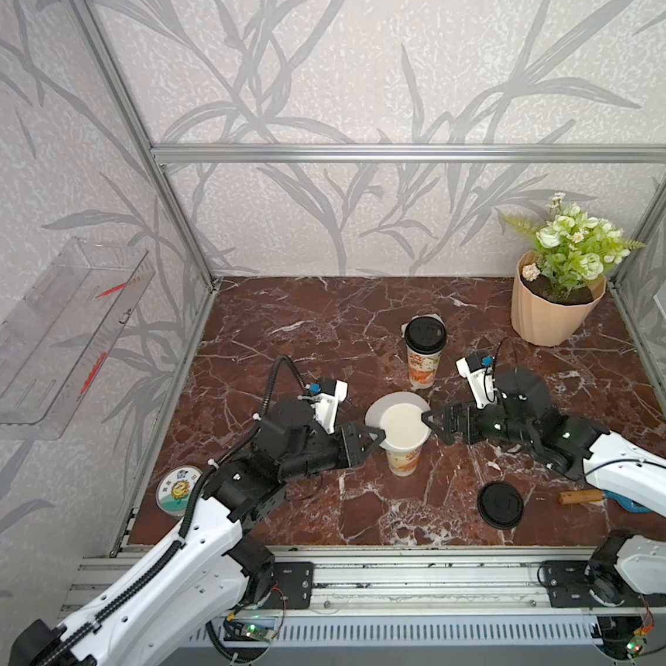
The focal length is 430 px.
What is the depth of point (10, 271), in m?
0.64
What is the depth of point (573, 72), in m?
0.86
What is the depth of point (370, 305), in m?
1.17
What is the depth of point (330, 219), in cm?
112.6
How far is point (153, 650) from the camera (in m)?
0.50
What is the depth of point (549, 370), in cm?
104.3
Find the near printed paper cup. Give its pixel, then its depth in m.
(424, 367), 0.919 m
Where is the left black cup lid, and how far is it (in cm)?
(423, 335), 88.1 cm
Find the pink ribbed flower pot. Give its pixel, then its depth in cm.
(542, 314), 97.2 cm
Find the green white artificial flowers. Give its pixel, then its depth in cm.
(573, 248), 85.5 cm
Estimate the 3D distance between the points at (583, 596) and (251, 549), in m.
0.56
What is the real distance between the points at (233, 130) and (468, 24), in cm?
52.6
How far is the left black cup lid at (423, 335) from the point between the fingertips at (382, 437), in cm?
23.3
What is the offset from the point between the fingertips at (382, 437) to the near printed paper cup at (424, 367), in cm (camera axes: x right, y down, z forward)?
8.4, -10.0, 17.5
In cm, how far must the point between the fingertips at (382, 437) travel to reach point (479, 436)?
16.4
